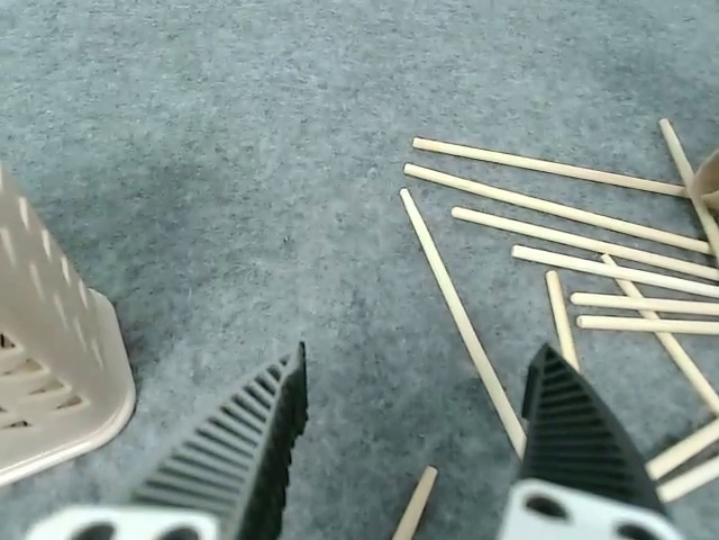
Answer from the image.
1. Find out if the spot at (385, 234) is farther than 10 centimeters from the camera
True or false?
true
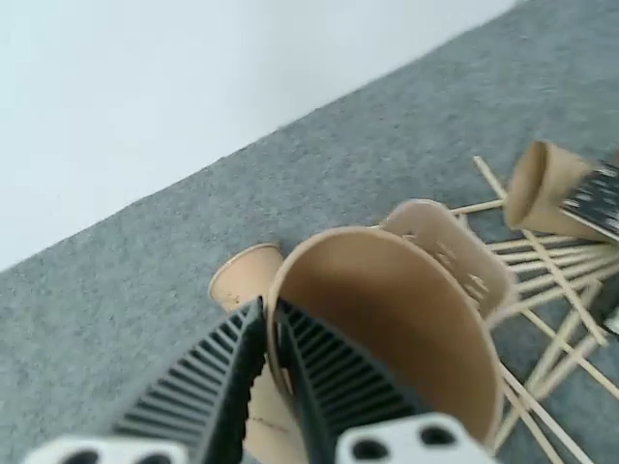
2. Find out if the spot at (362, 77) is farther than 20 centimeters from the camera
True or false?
true
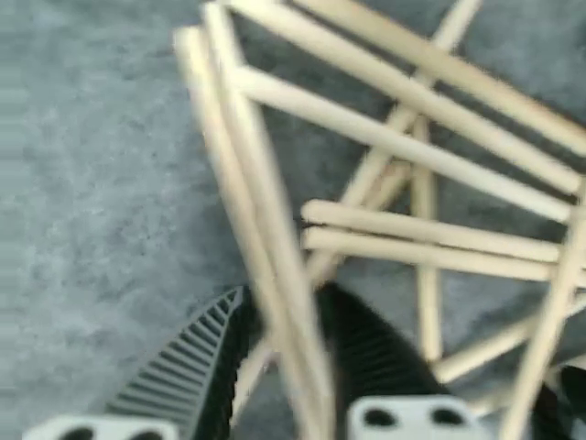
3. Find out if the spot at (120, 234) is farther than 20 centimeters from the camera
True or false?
false
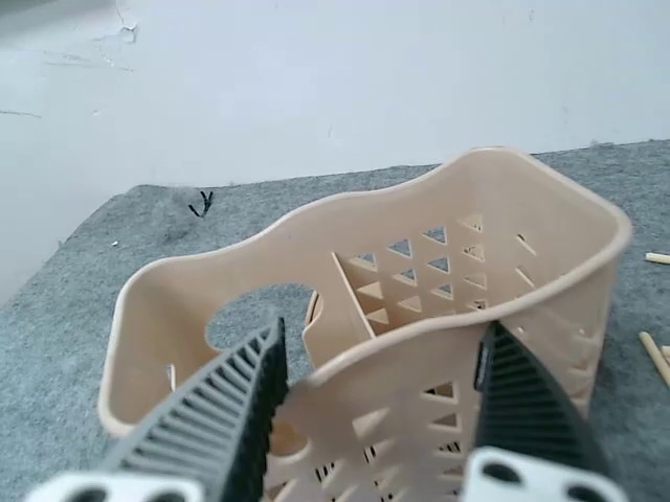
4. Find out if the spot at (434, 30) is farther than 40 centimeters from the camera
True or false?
true
